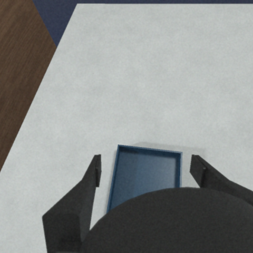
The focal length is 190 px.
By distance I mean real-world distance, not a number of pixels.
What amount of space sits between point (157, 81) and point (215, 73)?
14.2 cm

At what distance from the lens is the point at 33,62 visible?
0.740 meters

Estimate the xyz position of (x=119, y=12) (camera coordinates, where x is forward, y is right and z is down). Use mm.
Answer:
(614, -24, -366)

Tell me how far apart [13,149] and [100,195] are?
239 millimetres

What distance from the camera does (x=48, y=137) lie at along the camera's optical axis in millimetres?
445

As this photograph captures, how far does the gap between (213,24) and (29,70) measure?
2.137 ft

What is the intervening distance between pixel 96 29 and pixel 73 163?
42.7cm

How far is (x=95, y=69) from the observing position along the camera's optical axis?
0.521 m

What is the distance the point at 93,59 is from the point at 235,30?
397mm

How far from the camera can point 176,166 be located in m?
0.390

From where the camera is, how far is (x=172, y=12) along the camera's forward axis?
590 millimetres

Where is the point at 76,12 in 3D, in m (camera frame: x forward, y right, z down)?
(0.638, -0.172, -0.387)

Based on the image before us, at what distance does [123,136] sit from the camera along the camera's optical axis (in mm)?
430

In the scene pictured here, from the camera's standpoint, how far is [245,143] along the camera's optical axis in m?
0.402

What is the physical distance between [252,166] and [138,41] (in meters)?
0.420

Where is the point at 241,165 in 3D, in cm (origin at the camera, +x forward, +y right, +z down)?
(38.4, 22.1, 7.6)

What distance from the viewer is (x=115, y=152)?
1.365 feet

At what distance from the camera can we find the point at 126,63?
0.521 m
